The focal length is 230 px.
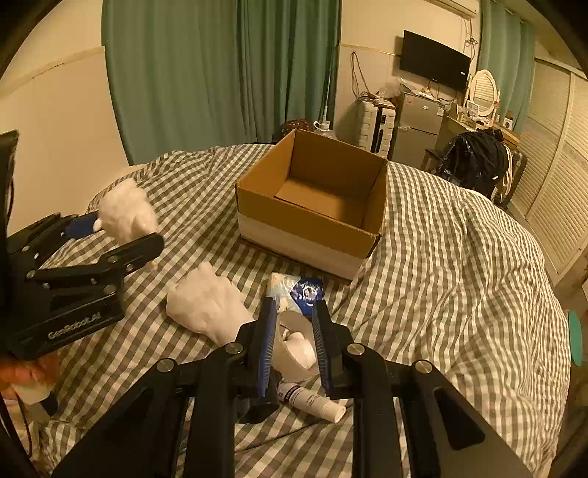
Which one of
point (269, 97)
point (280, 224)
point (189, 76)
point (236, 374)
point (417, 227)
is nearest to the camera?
point (236, 374)

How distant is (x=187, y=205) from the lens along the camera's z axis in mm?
377

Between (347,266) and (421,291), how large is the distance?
130mm

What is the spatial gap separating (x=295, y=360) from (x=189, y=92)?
59.48 inches

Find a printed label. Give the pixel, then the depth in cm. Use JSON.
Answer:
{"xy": [312, 401], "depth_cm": 18.9}

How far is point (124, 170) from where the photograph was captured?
69.5cm

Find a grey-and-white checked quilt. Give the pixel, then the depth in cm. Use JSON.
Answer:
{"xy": [459, 257], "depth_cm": 33.9}

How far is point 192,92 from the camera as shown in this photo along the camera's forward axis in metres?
1.07

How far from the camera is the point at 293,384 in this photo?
0.21 m

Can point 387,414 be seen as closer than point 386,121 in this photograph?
Yes

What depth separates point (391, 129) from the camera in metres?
1.53

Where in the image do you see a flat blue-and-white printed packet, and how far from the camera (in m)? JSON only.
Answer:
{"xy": [298, 291], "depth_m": 0.284}

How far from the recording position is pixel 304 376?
214 mm

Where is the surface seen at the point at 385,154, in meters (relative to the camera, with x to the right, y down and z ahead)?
(0.773, -0.791, 1.698)

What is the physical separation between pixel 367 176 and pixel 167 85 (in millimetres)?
1188

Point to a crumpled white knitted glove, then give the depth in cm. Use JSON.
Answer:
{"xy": [206, 309], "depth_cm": 22.8}

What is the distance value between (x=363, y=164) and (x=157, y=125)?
1089 mm

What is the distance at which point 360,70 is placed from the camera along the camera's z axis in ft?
5.04

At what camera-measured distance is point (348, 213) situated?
16.27 inches

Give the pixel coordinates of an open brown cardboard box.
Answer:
(312, 206)

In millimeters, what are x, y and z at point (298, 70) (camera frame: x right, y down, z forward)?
(46, -1699, 1692)

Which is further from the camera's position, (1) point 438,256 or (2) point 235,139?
(2) point 235,139
